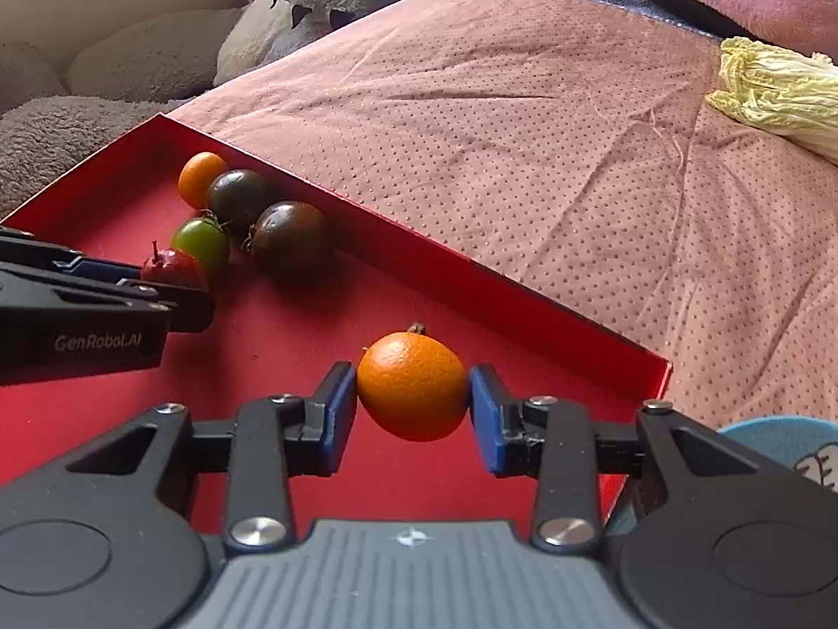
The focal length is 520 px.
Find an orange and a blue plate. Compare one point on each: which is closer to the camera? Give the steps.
Orange: at (413, 384), depth ≈ 12.8 cm
Blue plate: at (835, 457), depth ≈ 16.1 cm
Depths: 12.8 < 16.1
Closer to the camera: orange
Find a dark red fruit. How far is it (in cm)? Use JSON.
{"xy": [172, 268], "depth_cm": 20.6}
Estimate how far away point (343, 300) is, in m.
0.245
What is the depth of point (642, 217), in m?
0.275
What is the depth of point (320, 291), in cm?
24.9
